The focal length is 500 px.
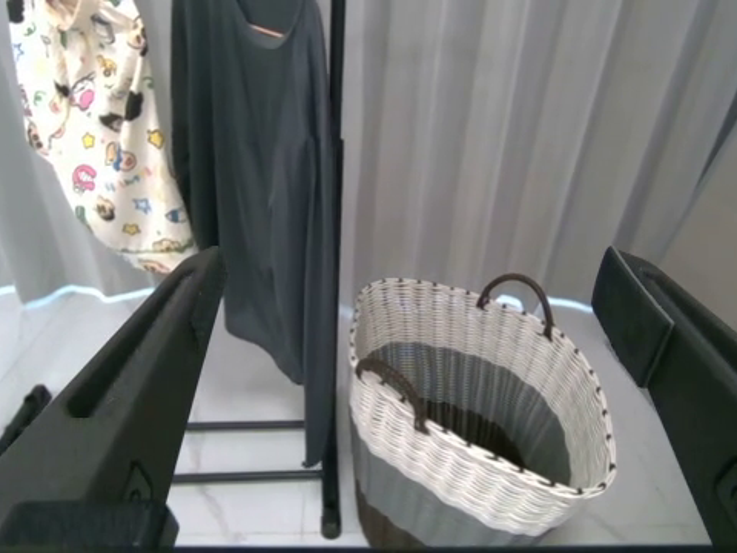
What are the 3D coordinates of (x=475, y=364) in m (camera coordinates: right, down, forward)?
(0.219, 0.180, 1.017)

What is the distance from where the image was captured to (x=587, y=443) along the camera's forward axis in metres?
0.755

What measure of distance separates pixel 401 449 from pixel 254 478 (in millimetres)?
487

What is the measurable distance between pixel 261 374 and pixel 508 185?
3.043 ft

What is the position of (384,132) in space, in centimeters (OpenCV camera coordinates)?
(4.5, -40.3, 138.9)

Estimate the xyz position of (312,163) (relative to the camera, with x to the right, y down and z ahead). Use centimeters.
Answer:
(-7.2, -14.6, 64.3)

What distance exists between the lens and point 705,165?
156.3cm

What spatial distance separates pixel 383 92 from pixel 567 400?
90.5 centimetres

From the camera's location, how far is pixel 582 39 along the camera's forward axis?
51.75 inches

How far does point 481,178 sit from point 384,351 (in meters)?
0.710

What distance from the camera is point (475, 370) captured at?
102.2cm

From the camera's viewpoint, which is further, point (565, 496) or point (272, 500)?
point (272, 500)

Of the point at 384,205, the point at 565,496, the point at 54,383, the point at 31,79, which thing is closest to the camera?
the point at 565,496

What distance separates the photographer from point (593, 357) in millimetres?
1522

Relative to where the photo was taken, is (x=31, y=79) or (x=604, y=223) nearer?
(x=31, y=79)

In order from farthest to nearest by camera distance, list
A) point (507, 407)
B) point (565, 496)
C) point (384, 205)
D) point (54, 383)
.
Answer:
point (384, 205), point (54, 383), point (507, 407), point (565, 496)

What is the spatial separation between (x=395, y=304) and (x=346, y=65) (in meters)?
0.661

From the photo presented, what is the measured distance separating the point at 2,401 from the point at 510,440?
121.0 centimetres

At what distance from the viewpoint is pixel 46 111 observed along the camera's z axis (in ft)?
2.459

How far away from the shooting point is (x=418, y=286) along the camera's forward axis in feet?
3.276

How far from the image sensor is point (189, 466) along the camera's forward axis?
1.106m

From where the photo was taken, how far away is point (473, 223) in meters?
1.599

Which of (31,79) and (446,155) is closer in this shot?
(31,79)
